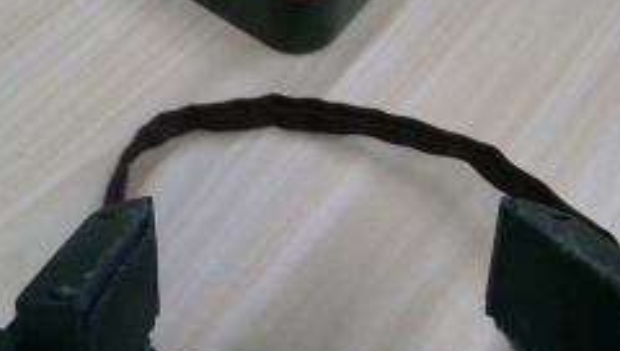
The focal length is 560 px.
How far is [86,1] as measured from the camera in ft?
0.723

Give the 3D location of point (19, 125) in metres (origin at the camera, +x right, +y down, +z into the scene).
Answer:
(-0.103, -0.018, 0.194)

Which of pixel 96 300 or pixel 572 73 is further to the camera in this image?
pixel 572 73

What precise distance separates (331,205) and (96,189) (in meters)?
0.080

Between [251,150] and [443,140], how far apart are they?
0.221 feet

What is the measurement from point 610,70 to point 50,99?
212 mm

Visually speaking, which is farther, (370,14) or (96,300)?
(370,14)

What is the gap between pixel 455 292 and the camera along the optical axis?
0.180 meters

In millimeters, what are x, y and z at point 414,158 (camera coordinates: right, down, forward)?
(36, -6, 200)

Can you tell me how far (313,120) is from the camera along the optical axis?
0.200m

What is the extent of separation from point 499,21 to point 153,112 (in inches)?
5.55

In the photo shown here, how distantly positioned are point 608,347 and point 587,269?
0.41 inches

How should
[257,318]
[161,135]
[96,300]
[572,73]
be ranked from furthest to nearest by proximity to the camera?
[572,73] → [161,135] → [257,318] → [96,300]

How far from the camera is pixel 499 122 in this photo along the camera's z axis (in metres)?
0.210

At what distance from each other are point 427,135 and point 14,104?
0.148m

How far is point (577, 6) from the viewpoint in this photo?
0.239 meters

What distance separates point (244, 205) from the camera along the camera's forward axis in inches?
7.38

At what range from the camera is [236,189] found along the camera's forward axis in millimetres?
190

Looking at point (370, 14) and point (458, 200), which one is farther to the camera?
point (370, 14)

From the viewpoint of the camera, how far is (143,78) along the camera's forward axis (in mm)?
206

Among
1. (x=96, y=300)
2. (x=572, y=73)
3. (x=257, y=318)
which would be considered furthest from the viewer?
(x=572, y=73)

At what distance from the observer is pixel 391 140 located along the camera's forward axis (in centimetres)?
20.1

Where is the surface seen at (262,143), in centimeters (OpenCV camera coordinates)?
(-1.7, -1.1, 19.8)
